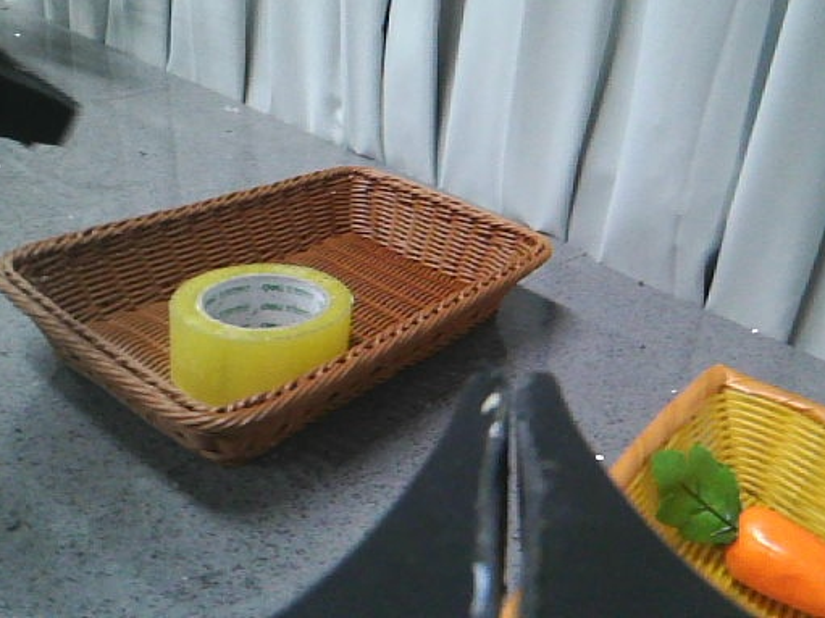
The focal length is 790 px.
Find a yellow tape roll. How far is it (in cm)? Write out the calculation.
Pixel: (257, 352)
Endpoints: (170, 335), (347, 335)
Apparent size = 347 - 170 = 177 px
Real size ≈ 10.3 cm
Depth = focal length * real size / apparent size = 790 * 10.3 / 177 = 46.0 cm
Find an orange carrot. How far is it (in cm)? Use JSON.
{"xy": [774, 557], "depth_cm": 40.1}
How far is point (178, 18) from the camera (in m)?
1.114
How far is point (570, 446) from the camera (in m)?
0.089
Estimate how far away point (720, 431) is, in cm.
48.7
